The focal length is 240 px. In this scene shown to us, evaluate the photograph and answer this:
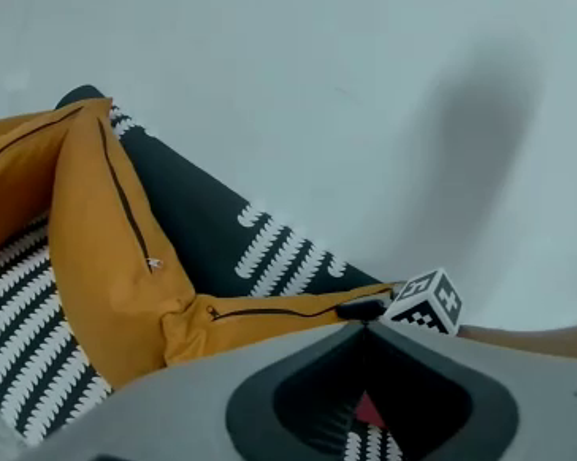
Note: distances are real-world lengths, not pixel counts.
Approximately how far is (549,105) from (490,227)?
14.45 inches

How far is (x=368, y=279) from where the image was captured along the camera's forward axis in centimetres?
65.2

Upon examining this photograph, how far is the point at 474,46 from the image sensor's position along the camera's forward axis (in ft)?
1.081

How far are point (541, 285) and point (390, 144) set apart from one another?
71.4 cm

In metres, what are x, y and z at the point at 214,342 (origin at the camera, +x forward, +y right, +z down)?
(0.291, -0.094, 0.135)

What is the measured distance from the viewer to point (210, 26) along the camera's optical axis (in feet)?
1.639

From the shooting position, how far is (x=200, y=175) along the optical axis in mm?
669

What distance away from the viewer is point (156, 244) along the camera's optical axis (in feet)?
1.141

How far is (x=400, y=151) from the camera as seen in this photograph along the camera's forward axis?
492mm

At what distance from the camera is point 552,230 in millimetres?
425

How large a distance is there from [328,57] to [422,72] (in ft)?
0.702

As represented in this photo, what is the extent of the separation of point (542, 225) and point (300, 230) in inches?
28.04

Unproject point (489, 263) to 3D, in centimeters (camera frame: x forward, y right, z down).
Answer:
(53.6, 57.0, 11.4)

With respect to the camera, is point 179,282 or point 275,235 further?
point 275,235

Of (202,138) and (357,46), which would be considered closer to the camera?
(357,46)

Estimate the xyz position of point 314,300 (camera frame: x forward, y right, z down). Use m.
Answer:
(0.450, 0.045, 0.132)

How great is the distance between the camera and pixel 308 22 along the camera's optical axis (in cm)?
43.1

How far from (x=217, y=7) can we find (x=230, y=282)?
2.346 feet

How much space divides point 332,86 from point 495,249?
629 millimetres

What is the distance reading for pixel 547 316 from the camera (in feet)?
1.774
